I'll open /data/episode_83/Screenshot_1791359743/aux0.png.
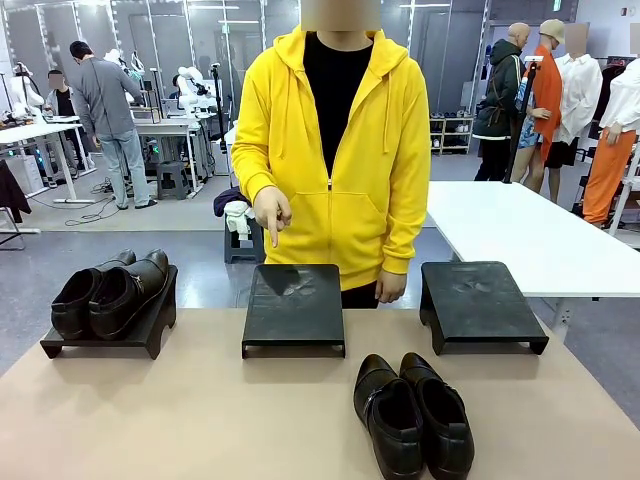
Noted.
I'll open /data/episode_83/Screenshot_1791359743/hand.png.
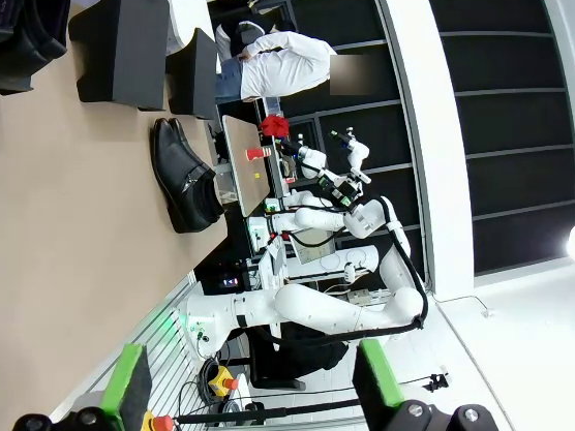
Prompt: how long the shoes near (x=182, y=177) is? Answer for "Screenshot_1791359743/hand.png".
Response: 265 mm.

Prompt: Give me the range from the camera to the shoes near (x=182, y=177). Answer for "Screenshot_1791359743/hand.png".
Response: 801 mm.

